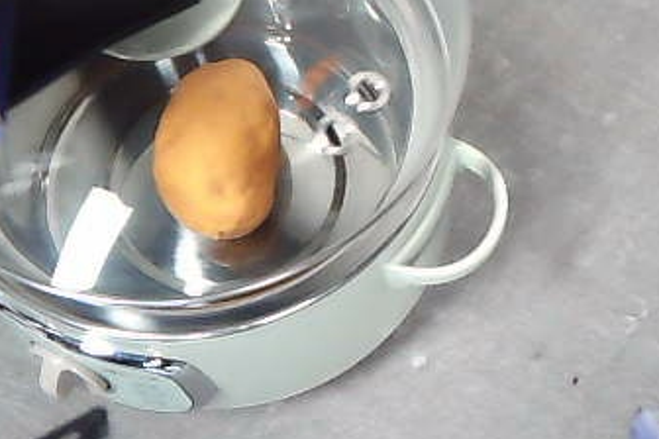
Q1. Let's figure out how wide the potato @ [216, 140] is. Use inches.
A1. 2.4 in

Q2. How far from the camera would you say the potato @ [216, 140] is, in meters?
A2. 0.423 m

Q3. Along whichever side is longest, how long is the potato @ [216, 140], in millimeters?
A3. 90 mm

